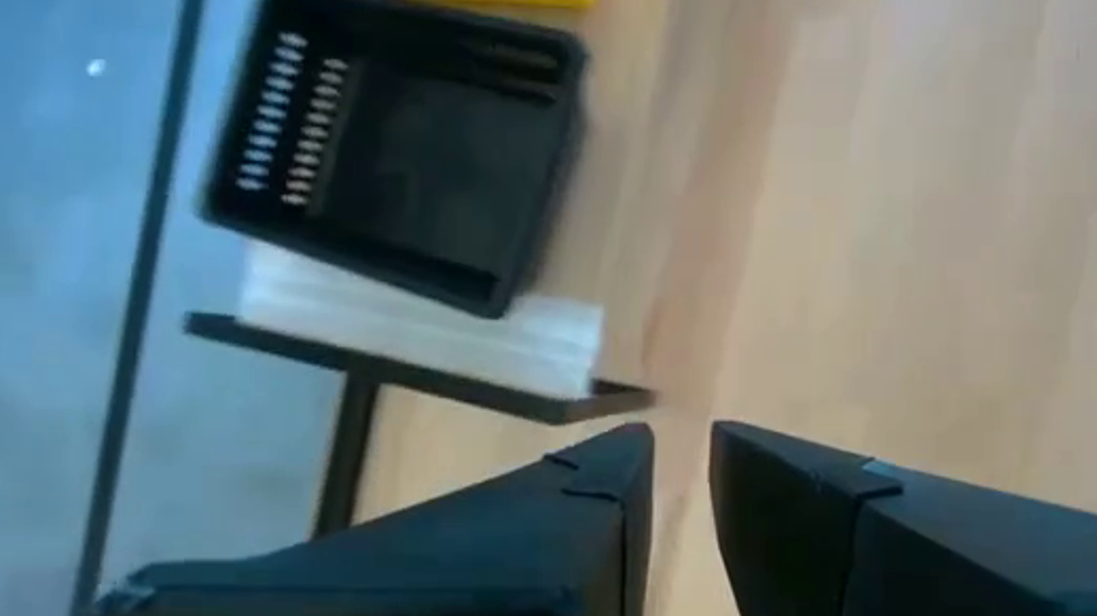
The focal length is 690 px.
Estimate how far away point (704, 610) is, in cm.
44.5
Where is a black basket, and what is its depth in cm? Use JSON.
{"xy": [399, 147], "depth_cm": 34.3}
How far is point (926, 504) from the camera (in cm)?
6.2
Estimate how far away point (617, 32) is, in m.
0.318
